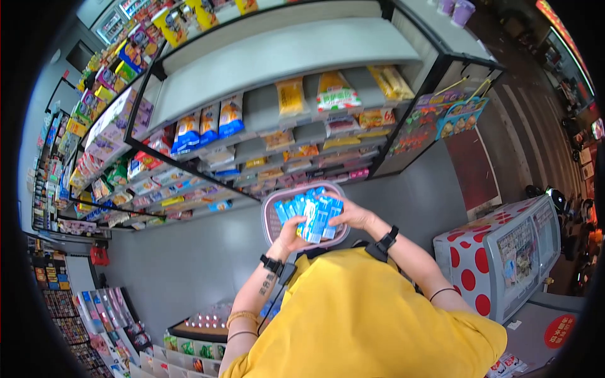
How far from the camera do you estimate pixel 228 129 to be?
577mm

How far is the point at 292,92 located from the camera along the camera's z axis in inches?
22.57

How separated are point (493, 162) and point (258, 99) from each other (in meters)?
3.355

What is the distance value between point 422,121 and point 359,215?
451 mm

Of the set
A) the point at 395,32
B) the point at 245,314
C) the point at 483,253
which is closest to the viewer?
the point at 245,314

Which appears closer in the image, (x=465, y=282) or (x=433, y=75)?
(x=433, y=75)

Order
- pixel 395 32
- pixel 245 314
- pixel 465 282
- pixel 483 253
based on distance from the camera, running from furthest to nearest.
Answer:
pixel 465 282, pixel 483 253, pixel 395 32, pixel 245 314

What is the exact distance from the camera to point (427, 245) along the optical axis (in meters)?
1.698

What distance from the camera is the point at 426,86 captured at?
475mm

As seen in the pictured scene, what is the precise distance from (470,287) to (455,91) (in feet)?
4.227

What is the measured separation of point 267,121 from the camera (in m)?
0.607

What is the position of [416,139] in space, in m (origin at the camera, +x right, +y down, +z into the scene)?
(0.496, -0.220, 0.831)

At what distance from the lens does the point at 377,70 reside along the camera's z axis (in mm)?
591

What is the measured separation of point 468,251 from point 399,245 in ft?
3.331

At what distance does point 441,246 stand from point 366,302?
1456mm

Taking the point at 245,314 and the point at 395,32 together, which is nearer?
the point at 245,314

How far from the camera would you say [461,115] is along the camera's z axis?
568 millimetres

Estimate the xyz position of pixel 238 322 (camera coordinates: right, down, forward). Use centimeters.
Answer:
(-19.4, 35.2, 37.7)

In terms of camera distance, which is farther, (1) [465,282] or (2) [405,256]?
(1) [465,282]

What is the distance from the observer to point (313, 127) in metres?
0.755

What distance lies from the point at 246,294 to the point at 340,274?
0.275m

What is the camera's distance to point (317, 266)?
17.77 inches

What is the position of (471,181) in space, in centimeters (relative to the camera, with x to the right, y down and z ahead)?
(212.2, -5.1, 198.7)
